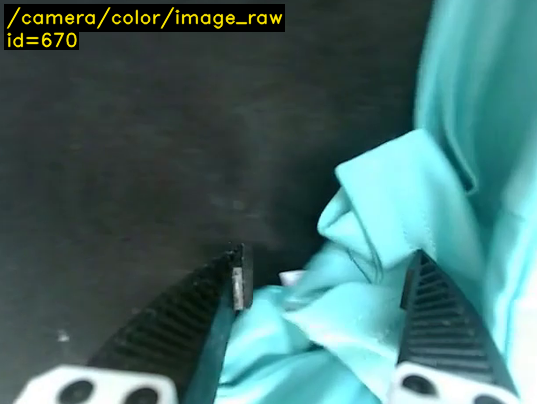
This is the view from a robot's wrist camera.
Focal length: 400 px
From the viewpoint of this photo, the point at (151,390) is 3 inches away.
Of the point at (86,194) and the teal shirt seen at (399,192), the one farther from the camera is the point at (86,194).
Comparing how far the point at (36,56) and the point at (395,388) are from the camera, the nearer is the point at (395,388).
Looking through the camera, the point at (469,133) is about 5 inches away.
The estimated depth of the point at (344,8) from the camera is 5 inches.
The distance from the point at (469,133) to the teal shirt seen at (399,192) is 1 inch.
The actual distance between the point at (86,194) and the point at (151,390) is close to 4 inches.
